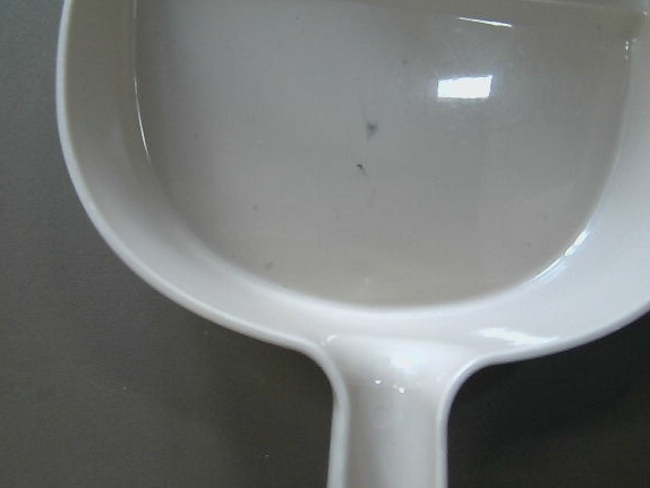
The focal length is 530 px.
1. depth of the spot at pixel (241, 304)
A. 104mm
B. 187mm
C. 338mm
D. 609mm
B.
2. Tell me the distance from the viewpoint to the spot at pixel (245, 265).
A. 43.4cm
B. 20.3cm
B.
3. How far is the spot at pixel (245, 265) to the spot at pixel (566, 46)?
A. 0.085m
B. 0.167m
B.
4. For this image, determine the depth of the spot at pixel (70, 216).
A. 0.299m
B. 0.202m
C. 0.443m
B.
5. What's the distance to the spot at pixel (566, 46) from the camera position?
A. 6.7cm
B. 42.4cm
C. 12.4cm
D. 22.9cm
D.
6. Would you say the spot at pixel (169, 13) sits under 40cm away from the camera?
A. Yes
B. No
A.
